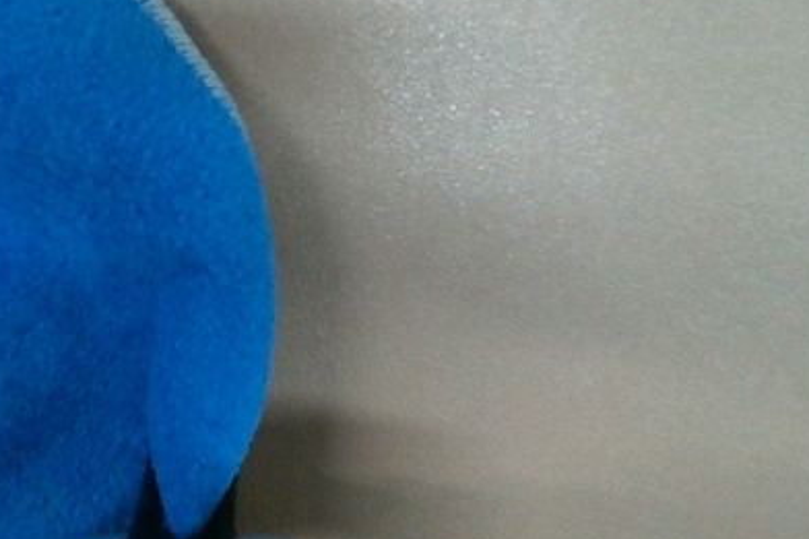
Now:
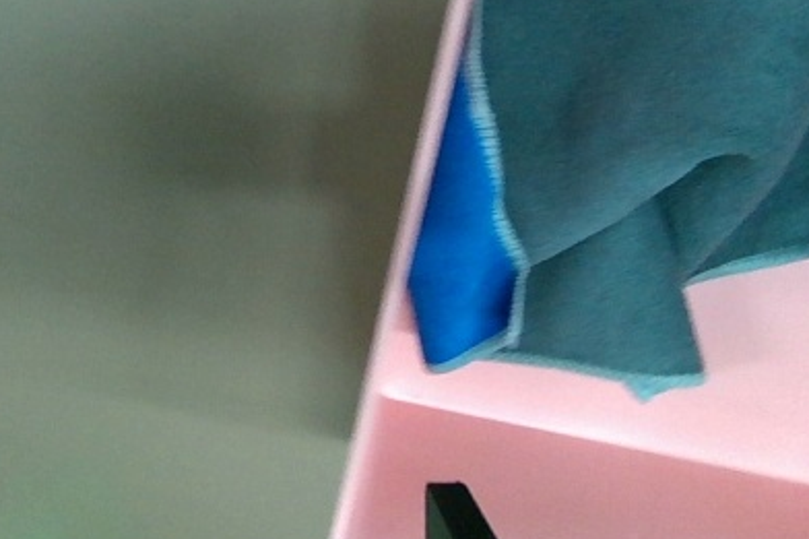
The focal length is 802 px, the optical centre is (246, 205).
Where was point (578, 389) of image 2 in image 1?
out of view
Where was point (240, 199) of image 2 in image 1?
out of view
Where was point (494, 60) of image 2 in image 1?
out of view
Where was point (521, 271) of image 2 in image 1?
out of view
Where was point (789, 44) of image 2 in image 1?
out of view
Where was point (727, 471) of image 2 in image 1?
out of view
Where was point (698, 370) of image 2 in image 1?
out of view
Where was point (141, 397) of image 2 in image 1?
out of view
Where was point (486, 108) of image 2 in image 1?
out of view
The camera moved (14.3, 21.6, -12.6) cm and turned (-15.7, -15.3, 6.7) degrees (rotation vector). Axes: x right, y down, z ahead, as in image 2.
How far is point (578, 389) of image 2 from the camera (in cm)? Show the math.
Same point in image 1: out of view, so can't triangulate
Estimated depth ≈ 38.1 cm
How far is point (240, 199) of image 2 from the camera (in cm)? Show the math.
Same point in image 1: out of view, so can't triangulate
Estimated depth ≈ 37.0 cm
